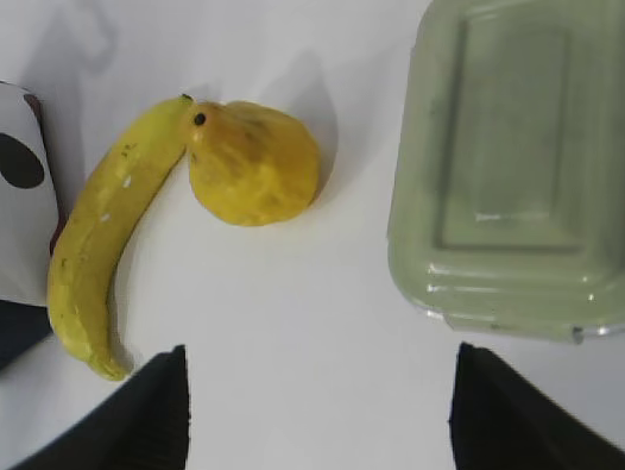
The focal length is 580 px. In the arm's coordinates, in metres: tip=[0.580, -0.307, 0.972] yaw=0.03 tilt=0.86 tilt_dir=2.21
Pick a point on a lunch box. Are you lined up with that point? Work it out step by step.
Lunch box: at (535, 165)
Spot straight below the gripper: (517, 395)
Error right in the image ≈ 0.028 m
Error up in the image ≈ 0.080 m
Image right, in the arm's axes = (cos(yaw), sin(yaw)) = (cos(0.03), sin(0.03)) = (1.000, 0.030)
Image up, in the arm's axes = (-sin(yaw), cos(yaw)) = (-0.030, 1.000)
Move = error right * image right + error up * image up = 0.028 * (1.000, 0.030) + 0.080 * (-0.030, 1.000) = (0.026, 0.081) m
Target = tip + move = (0.580, -0.307) + (0.026, 0.081) = (0.606, -0.226) m
Length of the move = sqrt(0.026^2 + 0.081^2) = 0.085 m
Lined up (within 0.02 m)? 0.085 >= 0.02, so no
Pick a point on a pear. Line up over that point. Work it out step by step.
Pear: at (253, 161)
Spot straight below the gripper: (517, 395)
Error right in the image ≈ -0.108 m
Error up in the image ≈ 0.118 m
Image right, in the arm's axes = (cos(yaw), sin(yaw)) = (cos(0.03), sin(0.03)) = (1.000, 0.030)
Image up, in the arm's axes = (-sin(yaw), cos(yaw)) = (-0.030, 1.000)
Move = error right * image right + error up * image up = -0.108 * (1.000, 0.030) + 0.118 * (-0.030, 1.000) = (-0.112, 0.115) m
Target = tip + move = (0.580, -0.307) + (-0.112, 0.115) = (0.468, -0.192) m
Length of the move = sqrt((-0.112)^2 + 0.115^2) = 0.161 m
Lined up already (within 0.02 m)? 0.161 >= 0.02, so no
